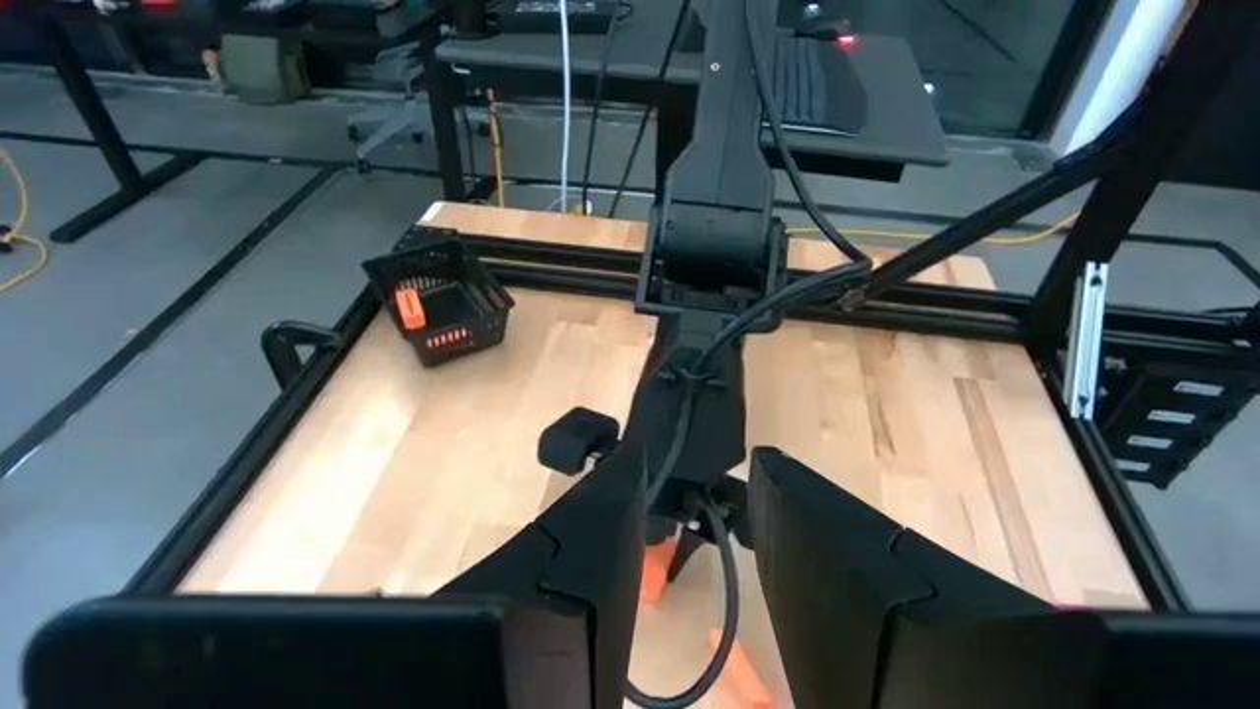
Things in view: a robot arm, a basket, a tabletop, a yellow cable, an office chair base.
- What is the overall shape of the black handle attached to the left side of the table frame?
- It is a curved loop, roughly like a letter U.
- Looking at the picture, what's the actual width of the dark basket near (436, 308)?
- 11.5 centimetres
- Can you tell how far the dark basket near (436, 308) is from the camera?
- 70.9 centimetres
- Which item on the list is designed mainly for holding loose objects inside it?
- Basket
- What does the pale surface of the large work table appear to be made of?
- Light-coloured wood planks
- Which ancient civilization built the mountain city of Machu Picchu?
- Machu Picchu was built by the Inca.
